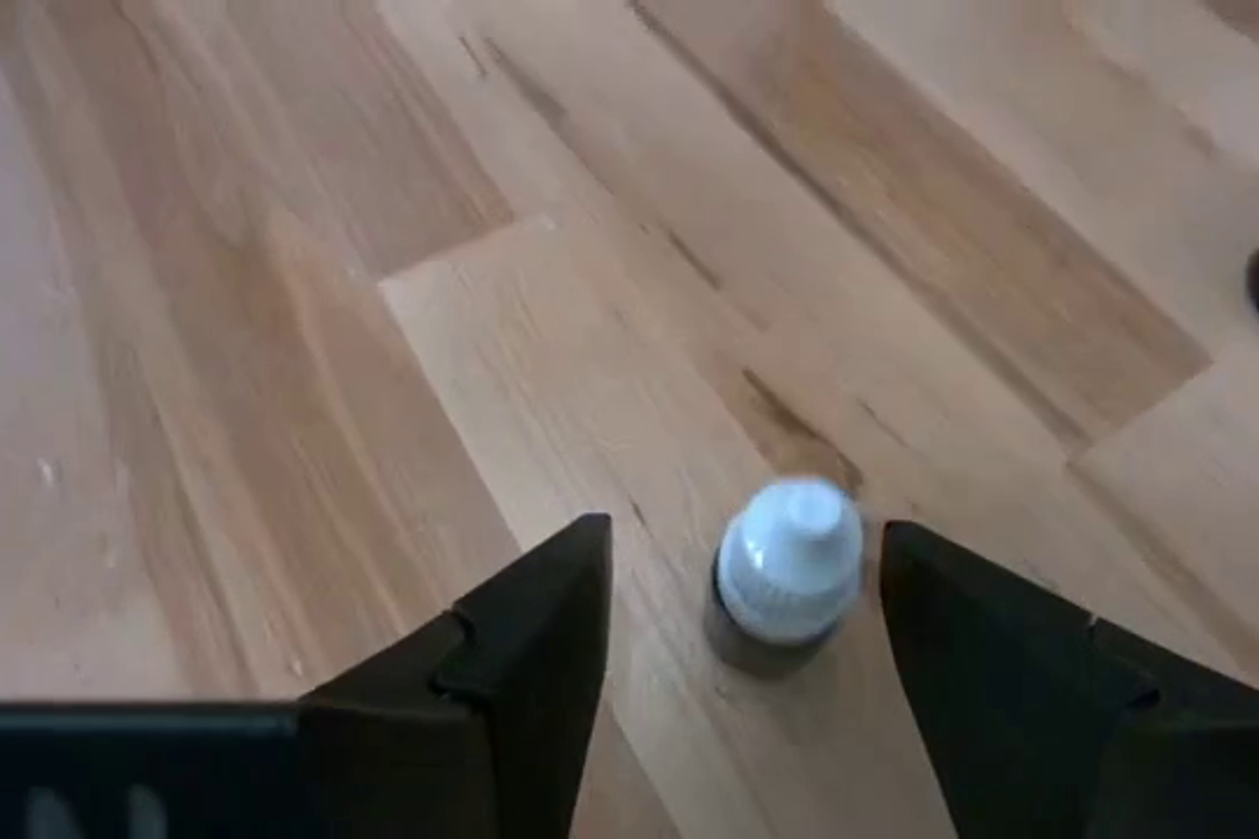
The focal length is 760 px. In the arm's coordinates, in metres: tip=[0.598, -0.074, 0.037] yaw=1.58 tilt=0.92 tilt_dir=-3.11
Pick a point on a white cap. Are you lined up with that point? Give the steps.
White cap: at (793, 539)
Going straight down, the gripper lands at: (763, 557)
Offset right in the picture ≈ 0.002 m
Offset up in the picture ≈ -0.009 m (as if seen from straight overhead; perspective puts the point's pixel above the landing spot)
Picture right, in the arm's axes = (cos(yaw), sin(yaw)) = (cos(1.58), sin(1.58)) = (-0.009, 1.000)
Picture up, in the arm's axes = (-sin(yaw), cos(yaw)) = (-1.000, -0.009)
Move = offset right * picture right + offset up * picture up = 0.002 * (-0.009, 1.000) + (-0.009) * (-1.000, -0.009) = (0.009, 0.002) m
Goal = tip + move = (0.598, -0.074) + (0.009, 0.002) = (0.607, -0.072) m
Distance to move = sqrt(0.009^2 + 0.002^2) = 0.009 m
Lined up (within 0.02 m)? 0.009 < 0.02, so yes
